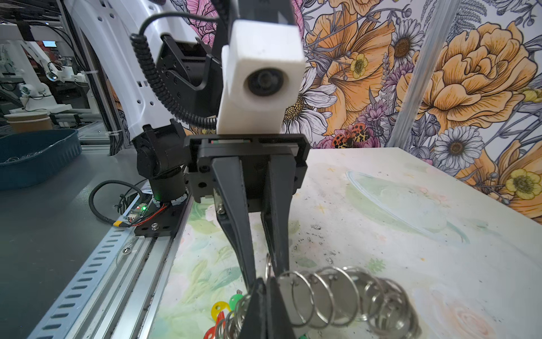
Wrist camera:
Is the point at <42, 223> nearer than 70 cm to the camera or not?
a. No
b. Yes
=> b.
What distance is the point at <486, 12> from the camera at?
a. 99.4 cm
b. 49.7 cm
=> b.
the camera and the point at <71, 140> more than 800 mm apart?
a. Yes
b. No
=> b.
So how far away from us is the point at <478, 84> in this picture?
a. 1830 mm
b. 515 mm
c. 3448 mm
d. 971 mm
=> b.
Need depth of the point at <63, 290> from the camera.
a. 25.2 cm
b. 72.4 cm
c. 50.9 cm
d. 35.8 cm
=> a.
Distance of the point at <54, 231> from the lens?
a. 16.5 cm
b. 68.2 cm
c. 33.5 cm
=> c.
